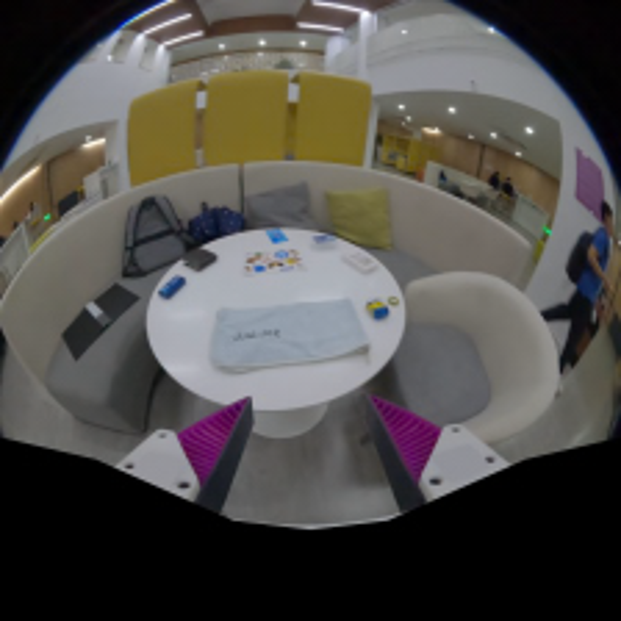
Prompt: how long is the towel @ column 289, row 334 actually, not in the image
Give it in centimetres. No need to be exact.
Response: 38 centimeters

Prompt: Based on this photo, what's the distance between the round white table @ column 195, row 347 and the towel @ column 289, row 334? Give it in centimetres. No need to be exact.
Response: 24 centimeters

